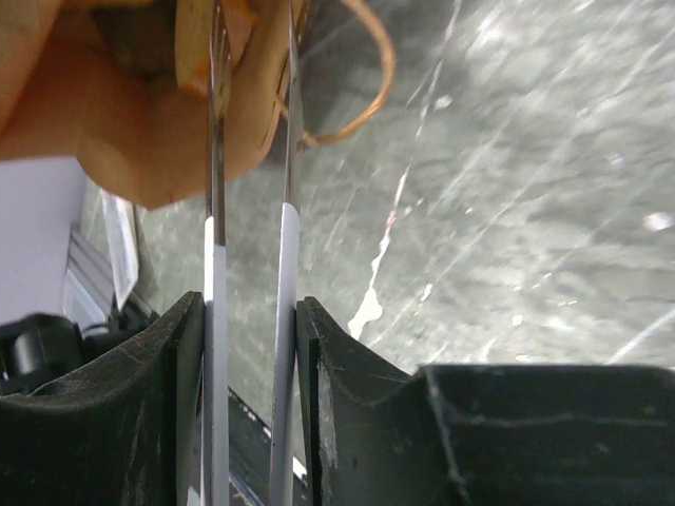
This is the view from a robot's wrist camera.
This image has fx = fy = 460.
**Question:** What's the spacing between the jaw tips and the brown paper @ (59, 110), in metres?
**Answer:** 0.247

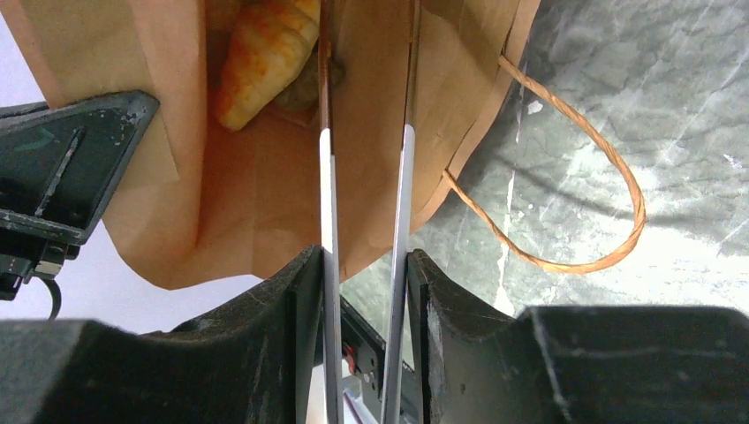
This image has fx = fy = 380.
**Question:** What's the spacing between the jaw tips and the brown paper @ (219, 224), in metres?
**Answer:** 0.165

